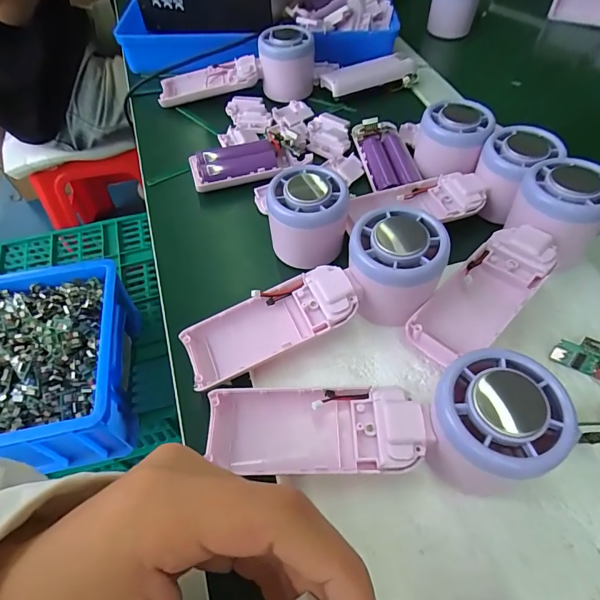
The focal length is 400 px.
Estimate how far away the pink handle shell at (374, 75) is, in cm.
43.4
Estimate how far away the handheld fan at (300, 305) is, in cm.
25.1
